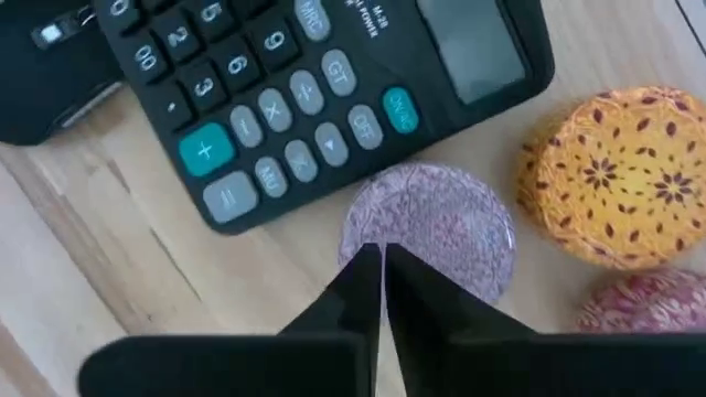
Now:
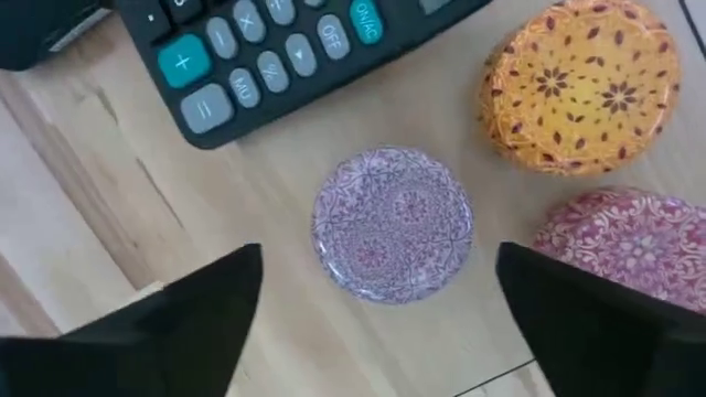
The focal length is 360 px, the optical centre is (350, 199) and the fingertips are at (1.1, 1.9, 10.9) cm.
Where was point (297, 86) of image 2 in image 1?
[326, 176]
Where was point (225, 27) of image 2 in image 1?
[250, 115]
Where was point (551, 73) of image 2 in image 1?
[599, 165]
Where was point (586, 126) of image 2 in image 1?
[639, 217]
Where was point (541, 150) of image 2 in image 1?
[592, 244]
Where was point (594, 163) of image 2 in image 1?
[649, 256]
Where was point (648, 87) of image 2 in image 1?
[704, 178]
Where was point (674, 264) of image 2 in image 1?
out of view
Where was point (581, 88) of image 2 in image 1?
[632, 179]
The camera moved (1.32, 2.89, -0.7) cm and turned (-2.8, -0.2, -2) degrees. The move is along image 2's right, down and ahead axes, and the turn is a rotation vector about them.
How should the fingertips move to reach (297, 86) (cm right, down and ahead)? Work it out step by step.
Same point in image 1: (326, 176)
Lens distortion: small
Without the rotation = (326, 176) rotated by (2.8, 0.2, 2) degrees = (328, 157)
Disparity in y = 157 − 86 = 71 px
Pixels from centre = 157 − 199 = -42 px
Depth = (focal length × move down − pixels from centre × move ahead) / disparity = (360 × 2.89 − (-42) × (-0.7)) / 71 = (1040.4 − 29.4) / 71 = 1011 / 71 = 14.2 cm
Right of the camera = (x − centre x) × depth / focal length = (297 − 350) × 14.2 / 360 = -2.1 cm
Down from the camera = (y − centre y) × depth / focal length = (86 − 199) × 14.2 / 360 = -4.5 cm
Offset = (right, down, depth) − fingertips = (-2.1, -4.5, 14.2) − (1.1, 1.9, 10.9) = (-3.2, -6.4, 3.3) cm
Between the fingers? no
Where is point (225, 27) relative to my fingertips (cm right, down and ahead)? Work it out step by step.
Same point in image 1: (250, 115)
Lens distortion: small
Without the rotation = (250, 115) rotated by (2.8, 0.2, 2) degrees = (253, 93)
Disparity in y = 93 − 27 = 66 px
Pixels from centre = 93 − 199 = -106 px
Depth = (focal length × move down − pixels from centre × move ahead) / disparity = (360 × 2.89 − (-106) × (-0.7)) / 66 = (1040.4 − 74.2) / 66 = 966.2 / 66 = 14.6 cm
Right of the camera = (x − centre x) × depth / focal length = (225 − 350) × 14.6 / 360 = -5.1 cm
Down from the camera = (y − centre y) × depth / focal length = (27 − 199) × 14.6 / 360 = -7.0 cm
Offset = (right, down, depth) − fingertips = (-5.1, -7.0, 14.6) − (1.1, 1.9, 10.9) = (-6.2, -8.9, 3.7) cm
Between the fingers? no
